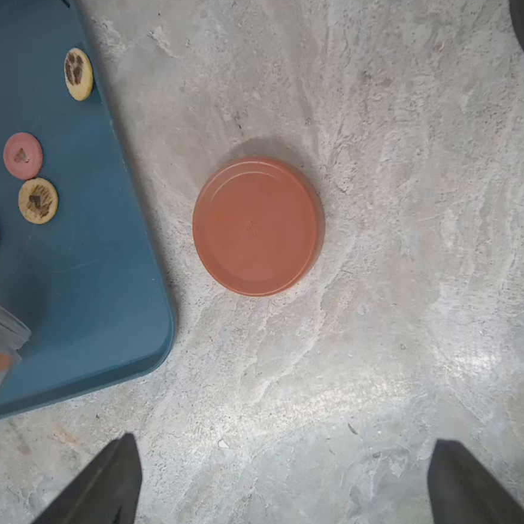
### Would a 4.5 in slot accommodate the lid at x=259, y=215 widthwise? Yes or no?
yes

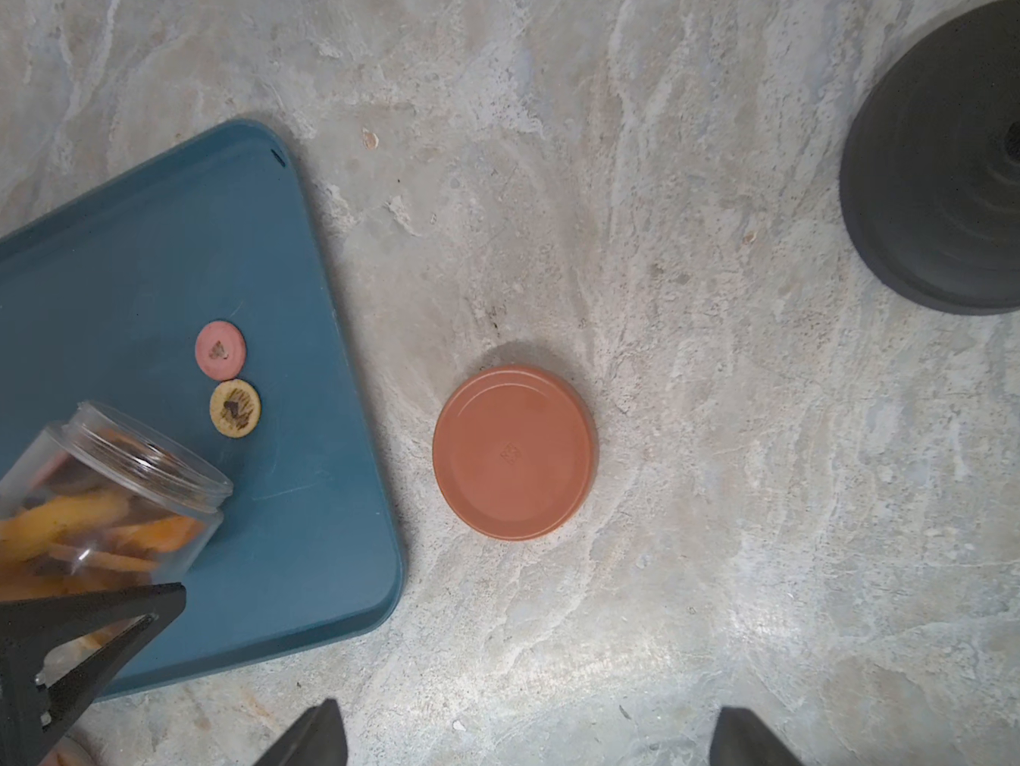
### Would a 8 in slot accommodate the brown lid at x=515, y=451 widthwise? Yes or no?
yes

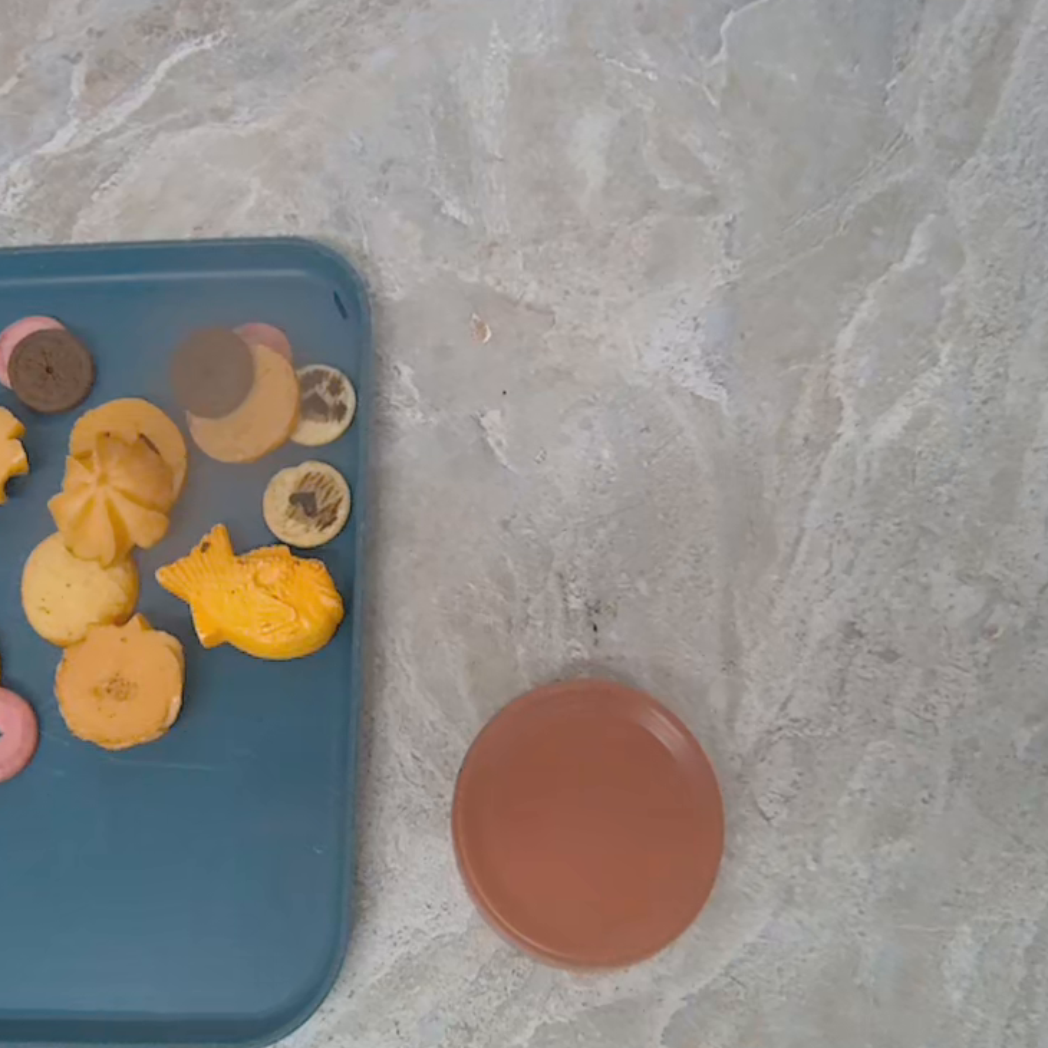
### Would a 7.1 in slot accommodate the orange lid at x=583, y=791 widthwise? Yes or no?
yes

